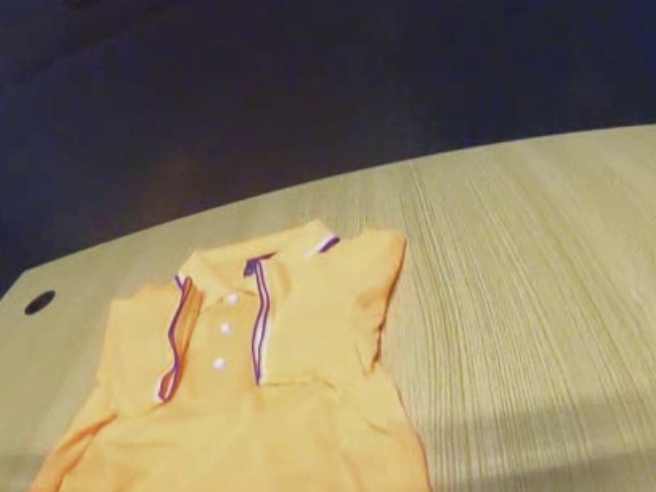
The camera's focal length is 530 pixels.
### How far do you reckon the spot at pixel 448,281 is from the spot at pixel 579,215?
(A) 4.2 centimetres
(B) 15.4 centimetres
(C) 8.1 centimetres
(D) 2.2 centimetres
(B)

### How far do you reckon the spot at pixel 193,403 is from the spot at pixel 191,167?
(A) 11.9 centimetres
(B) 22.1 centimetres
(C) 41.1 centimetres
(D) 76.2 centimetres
(C)

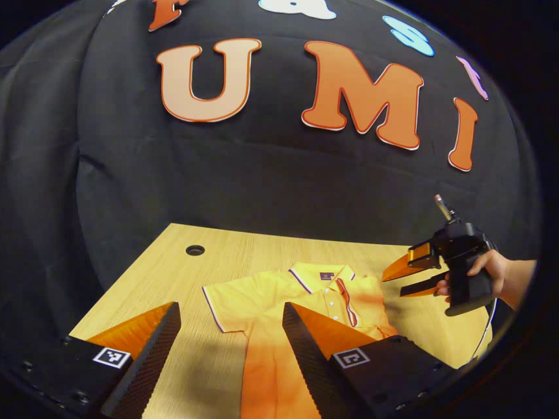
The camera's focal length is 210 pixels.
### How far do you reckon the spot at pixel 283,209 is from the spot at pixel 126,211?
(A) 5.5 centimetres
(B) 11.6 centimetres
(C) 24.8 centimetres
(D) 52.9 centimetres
(D)

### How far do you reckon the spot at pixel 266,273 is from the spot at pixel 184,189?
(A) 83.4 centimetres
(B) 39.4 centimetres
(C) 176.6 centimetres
(B)

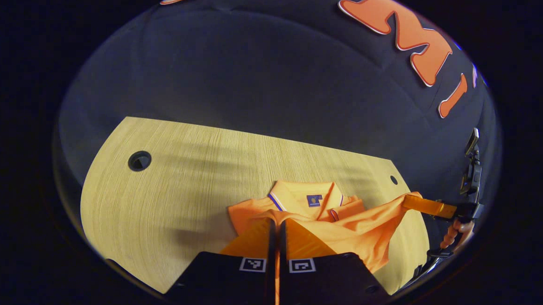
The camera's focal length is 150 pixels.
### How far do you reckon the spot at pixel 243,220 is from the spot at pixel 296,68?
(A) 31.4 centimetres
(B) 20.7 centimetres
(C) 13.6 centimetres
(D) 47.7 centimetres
(A)

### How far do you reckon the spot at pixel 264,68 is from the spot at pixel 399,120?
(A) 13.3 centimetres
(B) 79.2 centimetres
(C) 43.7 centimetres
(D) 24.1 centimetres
(C)

